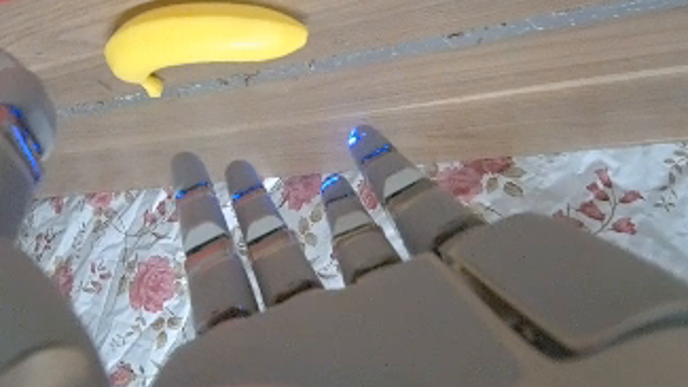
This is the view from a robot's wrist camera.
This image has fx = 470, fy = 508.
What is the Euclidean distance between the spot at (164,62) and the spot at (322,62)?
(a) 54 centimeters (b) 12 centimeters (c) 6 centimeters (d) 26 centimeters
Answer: b
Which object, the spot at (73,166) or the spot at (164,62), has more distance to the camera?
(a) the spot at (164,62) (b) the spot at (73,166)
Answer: b
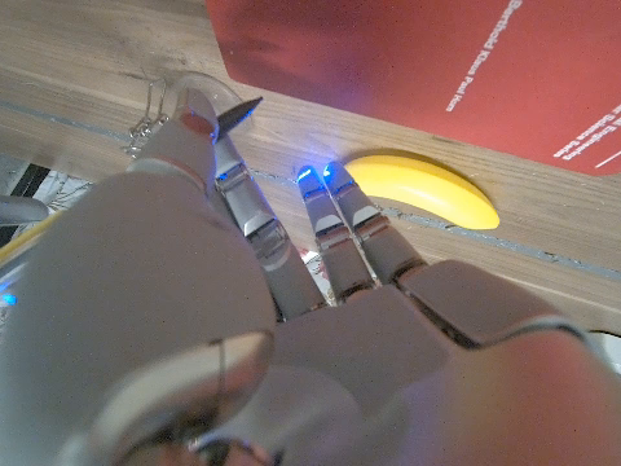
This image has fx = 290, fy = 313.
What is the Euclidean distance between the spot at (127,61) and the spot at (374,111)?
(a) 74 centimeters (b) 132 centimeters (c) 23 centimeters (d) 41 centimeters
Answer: c
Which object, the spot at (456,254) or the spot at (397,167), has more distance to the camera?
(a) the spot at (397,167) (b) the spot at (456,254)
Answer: b
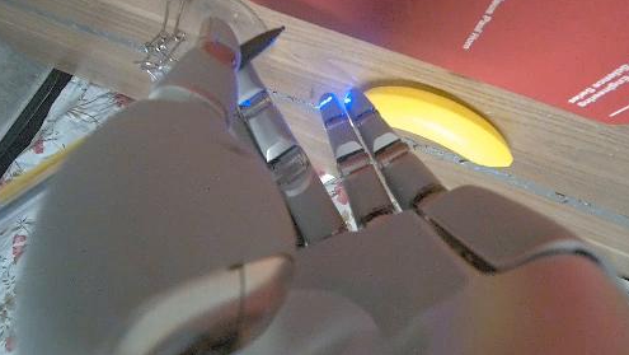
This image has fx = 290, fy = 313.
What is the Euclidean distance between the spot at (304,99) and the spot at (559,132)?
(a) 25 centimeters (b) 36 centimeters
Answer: a
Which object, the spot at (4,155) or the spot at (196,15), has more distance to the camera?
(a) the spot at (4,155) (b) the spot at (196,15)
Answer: a
